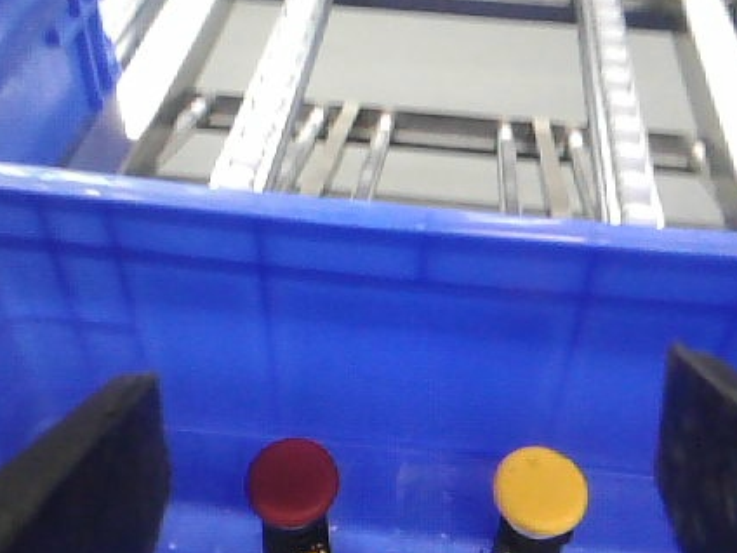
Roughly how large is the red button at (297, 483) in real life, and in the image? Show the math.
Physical span: about 3.7 cm
Edge pixels: (247, 483), (338, 483)
Span in pixels = 338 - 247 = 91 px
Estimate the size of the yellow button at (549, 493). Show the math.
Physical span: about 3.7 cm
Edge pixels: (494, 493), (586, 493)
Span in pixels = 586 - 494 = 92 px
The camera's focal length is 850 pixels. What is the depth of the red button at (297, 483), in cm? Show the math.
Depth = focal length * physical span / span in pixels = 850 * 3.7 / 91 = 34.6 cm
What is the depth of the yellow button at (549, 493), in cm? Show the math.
Depth = focal length * physical span / span in pixels = 850 * 3.7 / 92 = 34.2 cm
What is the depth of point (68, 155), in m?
0.61
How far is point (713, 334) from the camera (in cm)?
37.0
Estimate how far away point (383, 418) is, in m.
0.43
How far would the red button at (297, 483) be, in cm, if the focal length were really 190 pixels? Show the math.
Depth = focal length * physical span / span in pixels = 190 * 3.7 / 91 = 7.7 cm
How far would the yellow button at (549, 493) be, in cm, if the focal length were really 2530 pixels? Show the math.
Depth = focal length * physical span / span in pixels = 2530 * 3.7 / 92 = 101.8 cm
